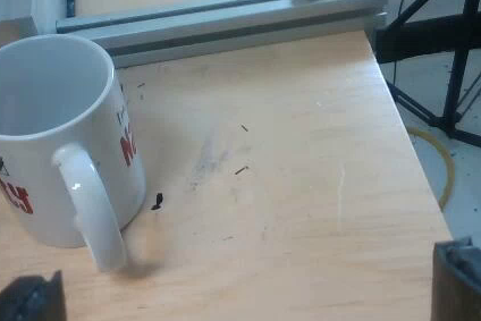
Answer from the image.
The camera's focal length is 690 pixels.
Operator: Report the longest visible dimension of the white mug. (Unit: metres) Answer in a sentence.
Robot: It's about 0.128 m long.
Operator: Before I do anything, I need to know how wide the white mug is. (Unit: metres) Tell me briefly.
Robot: Probably around 0.077 m.
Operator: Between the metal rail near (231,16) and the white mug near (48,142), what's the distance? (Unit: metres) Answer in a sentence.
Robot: That's roughly 0.200 m.
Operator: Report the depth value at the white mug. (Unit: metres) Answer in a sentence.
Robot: The camera is 0.336 m from the white mug.
